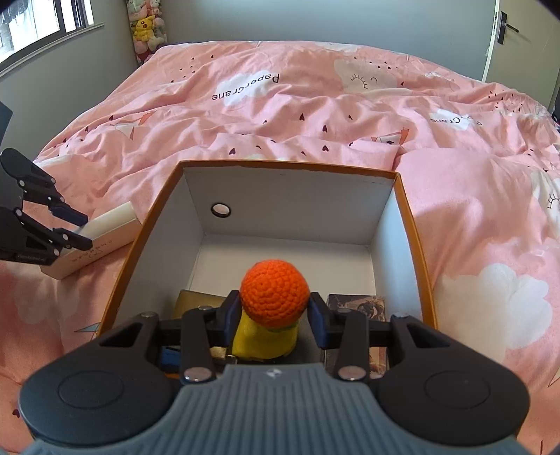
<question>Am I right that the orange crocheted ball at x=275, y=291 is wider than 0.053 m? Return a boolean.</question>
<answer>False</answer>
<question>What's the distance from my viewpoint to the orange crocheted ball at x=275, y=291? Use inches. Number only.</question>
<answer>5.0</answer>
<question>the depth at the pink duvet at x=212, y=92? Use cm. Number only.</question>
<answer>56.8</answer>
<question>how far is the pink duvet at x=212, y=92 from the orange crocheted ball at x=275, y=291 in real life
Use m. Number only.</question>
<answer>0.603</answer>
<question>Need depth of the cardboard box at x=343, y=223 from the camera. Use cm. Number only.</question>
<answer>28.7</answer>
